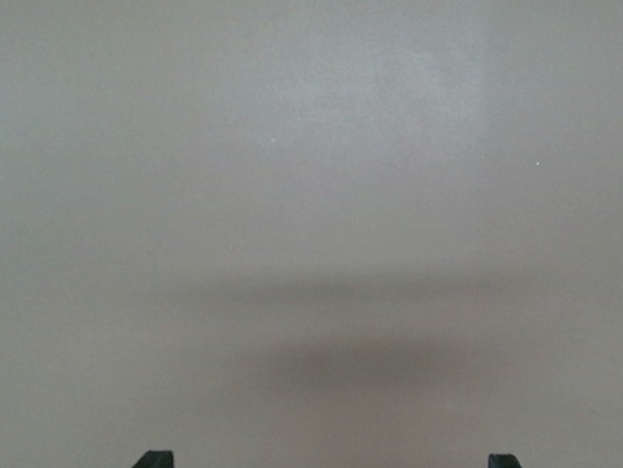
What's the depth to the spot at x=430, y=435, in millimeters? ~582 mm
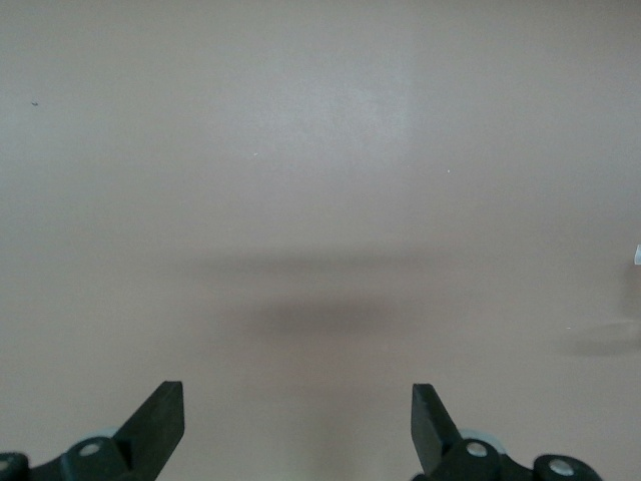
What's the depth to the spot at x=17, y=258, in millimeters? ~574 mm
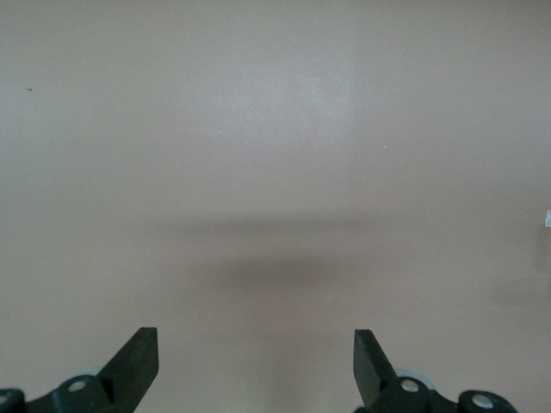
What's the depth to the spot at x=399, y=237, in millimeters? ~577 mm
